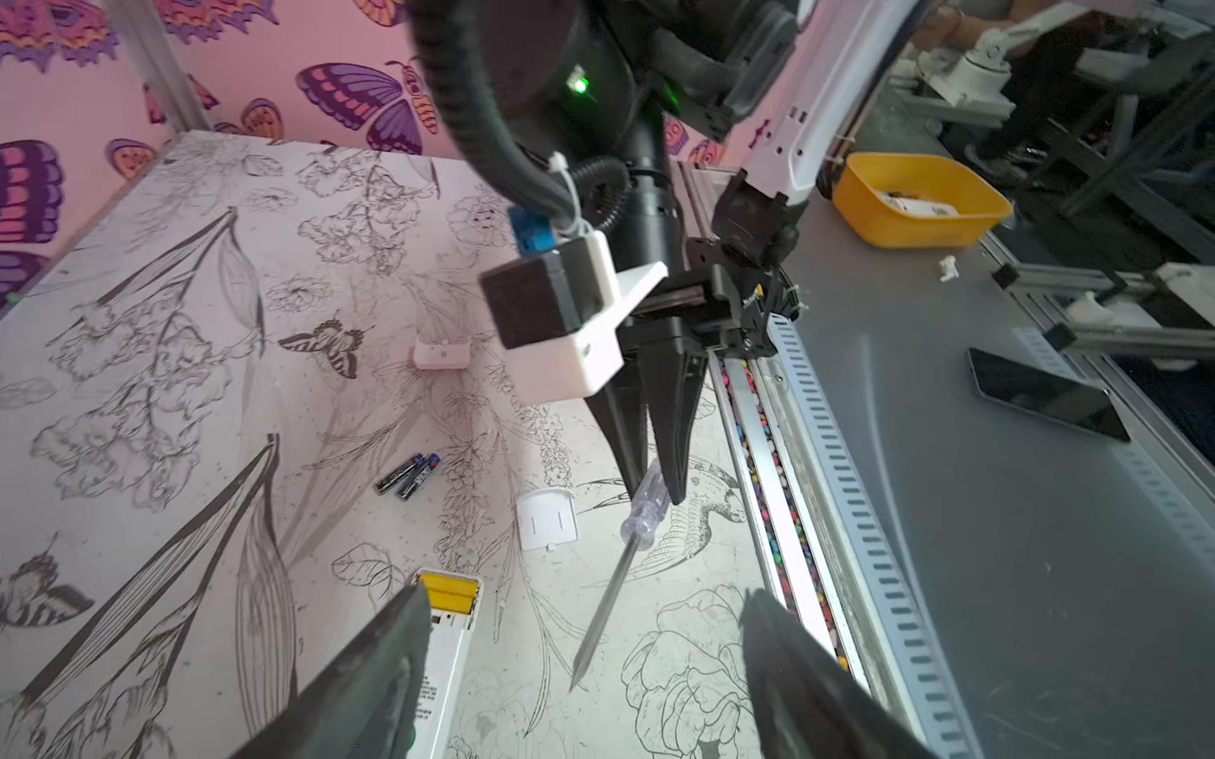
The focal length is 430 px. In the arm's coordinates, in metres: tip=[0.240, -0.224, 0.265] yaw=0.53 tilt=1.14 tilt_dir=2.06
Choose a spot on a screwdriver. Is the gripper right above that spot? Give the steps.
Screwdriver: at (652, 499)
Spot straight below the gripper: (543, 696)
Offset right in the picture ~ 0.044 m
Offset up in the picture ~ 0.063 m
Picture right, in the arm's axes = (cos(yaw), sin(yaw)) = (cos(0.53), sin(0.53)) = (0.863, 0.506)
Picture up, in the arm's axes = (-sin(yaw), cos(yaw)) = (-0.506, 0.863)
Move = offset right * picture right + offset up * picture up = 0.044 * (0.863, 0.506) + 0.063 * (-0.506, 0.863) = (0.006, 0.077) m
Target = tip + move = (0.240, -0.224) + (0.006, 0.077) = (0.246, -0.147) m
Length of the move = sqrt(0.006**2 + 0.077**2) = 0.077 m
Lined up (within 0.02 m)? 0.077 >= 0.02, so no
